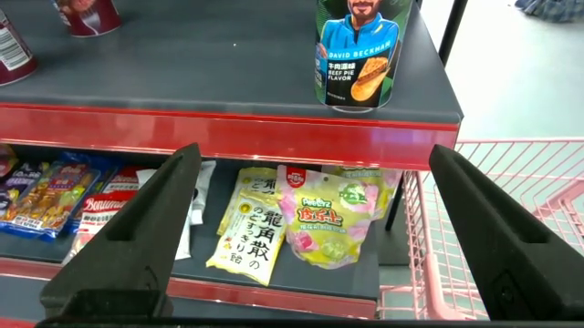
Tell which is farther away: the snack packets seen at [310, 228] or the point at [222, 182].
Answer:
The point at [222, 182]
Which of the point at [411, 23] and the point at [501, 68] is at the front, depth-wise?
Answer:
The point at [411, 23]
How much farther from the viewer is the point at [550, 41] than the point at [151, 27]?
Answer:
Roughly 194.2 centimetres
What distance separates the point at [217, 302] from the camera?
Answer:
Roughly 64.3 centimetres
Need depth of the point at [162, 131] from the camera.
Answer:
Roughly 26.1 centimetres
